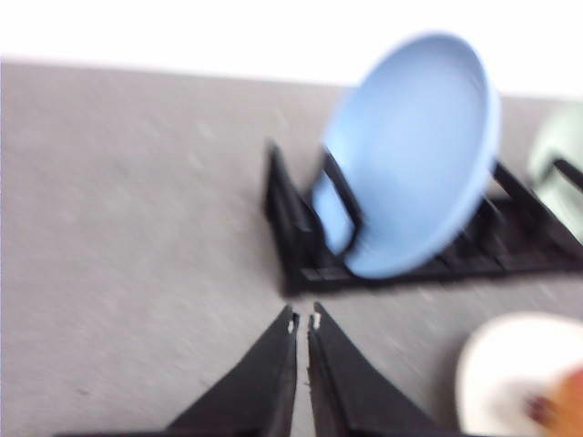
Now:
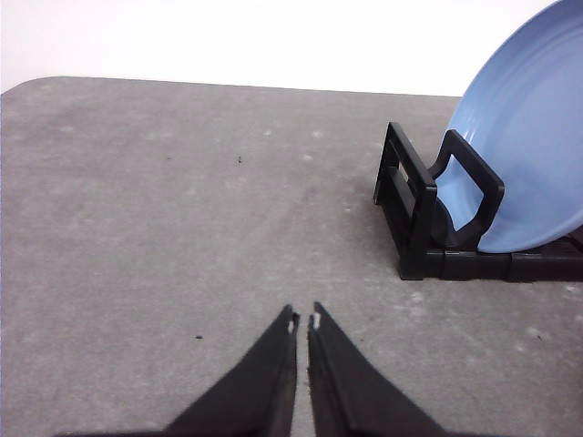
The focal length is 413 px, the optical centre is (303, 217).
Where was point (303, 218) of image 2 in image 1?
[193, 241]
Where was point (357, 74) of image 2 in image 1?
[248, 60]
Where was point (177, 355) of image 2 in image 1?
[63, 417]
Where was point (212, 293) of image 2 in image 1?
[97, 341]
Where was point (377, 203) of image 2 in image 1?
[266, 219]
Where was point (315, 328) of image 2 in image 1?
on the gripper
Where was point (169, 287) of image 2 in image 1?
[49, 339]
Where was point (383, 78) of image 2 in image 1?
[274, 65]
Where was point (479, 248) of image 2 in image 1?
[352, 269]
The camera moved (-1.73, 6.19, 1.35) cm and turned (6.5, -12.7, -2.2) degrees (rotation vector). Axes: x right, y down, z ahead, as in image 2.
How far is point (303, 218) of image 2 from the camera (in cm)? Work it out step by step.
In image 1: (193, 241)
Lens distortion: small
Without the rotation = (193, 241) rotated by (-6.5, 12.7, 2.2) degrees = (285, 285)
Shift in y = 285 - 218 = 67 px
Pixels from centre = 285 - 217 = 68 px
Depth = (focal length · move down - pixels from centre · move ahead) / shift = (413 · 6.19 - 68 · 1.35) / 67 = (2556.47 - 91.8) / 67 = 2464.67 / 67 = 36.8 cm
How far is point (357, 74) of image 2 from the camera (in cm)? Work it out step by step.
In image 1: (248, 60)
Lens distortion: small
Without the rotation = (248, 60) rotated by (-6.5, 12.7, 2.2) degrees = (345, 112)
Shift in y = 112 - 74 = 38 px
Pixels from centre = 112 - 217 = -105 px
Depth = (focal length · move down - pixels from centre · move ahead) / shift = (413 · 6.19 - (-105) · 1.35) / 38 = (2556.47 - (-141.75)) / 38 = 2698.22 / 38 = 71.0 cm
